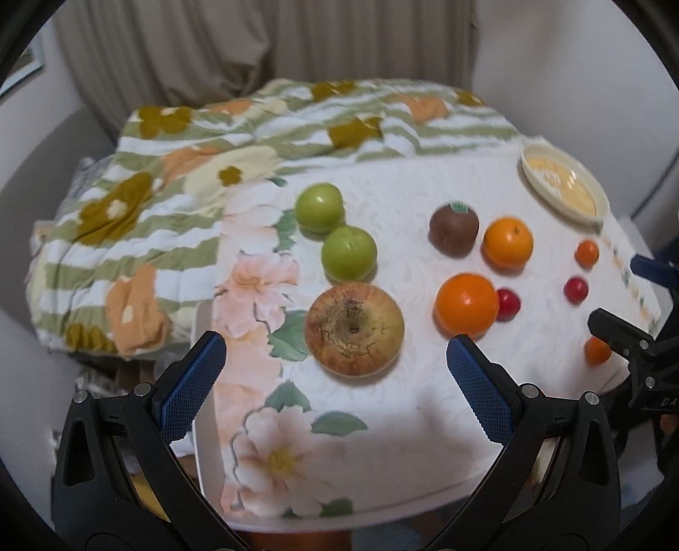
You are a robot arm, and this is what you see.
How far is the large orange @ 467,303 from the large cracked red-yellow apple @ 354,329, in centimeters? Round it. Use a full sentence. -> The real-world distance between the large orange @ 467,303 and the large cracked red-yellow apple @ 354,329 is approximately 9 cm.
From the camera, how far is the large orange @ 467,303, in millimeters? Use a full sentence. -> Measured from the camera, the large orange @ 467,303 is 187 mm away.
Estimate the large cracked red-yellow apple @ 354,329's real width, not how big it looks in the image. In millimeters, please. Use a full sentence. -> Side to side, the width of the large cracked red-yellow apple @ 354,329 is about 69 mm.
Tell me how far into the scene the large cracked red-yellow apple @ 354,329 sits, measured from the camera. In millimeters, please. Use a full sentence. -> The distance between the lens and the large cracked red-yellow apple @ 354,329 is 169 mm.
